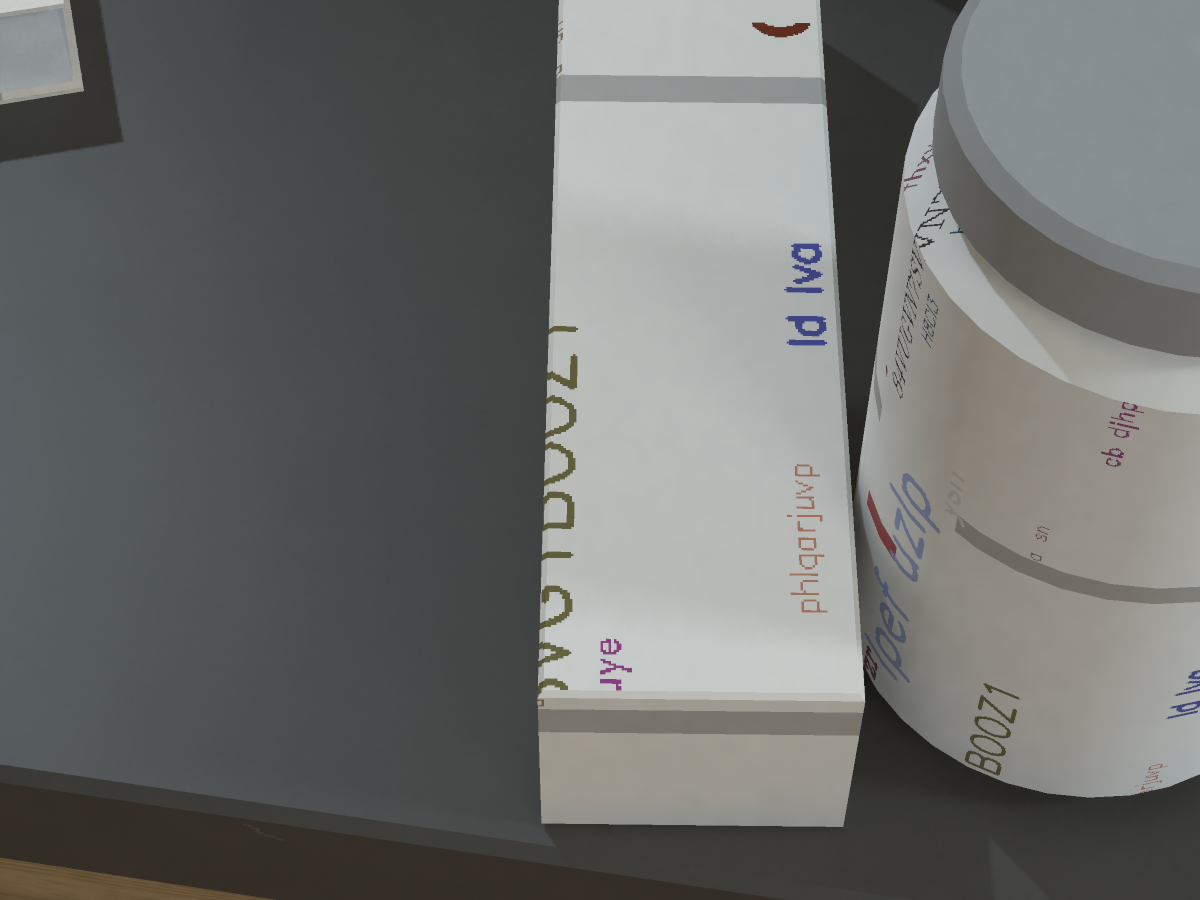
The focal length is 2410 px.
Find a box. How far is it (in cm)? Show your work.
Pixel: (695, 427)
Opposite edges: (546, 413), (846, 413)
Apparent size = 846 - 546 = 300 px
Physical size ~ 4.5 cm
Distance from the camera = focal length * physical size / apparent size = 2410 * 4.5 / 300 = 36.1 cm
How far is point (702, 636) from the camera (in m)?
0.34
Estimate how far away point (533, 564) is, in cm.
38.9
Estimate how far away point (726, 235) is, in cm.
38.2
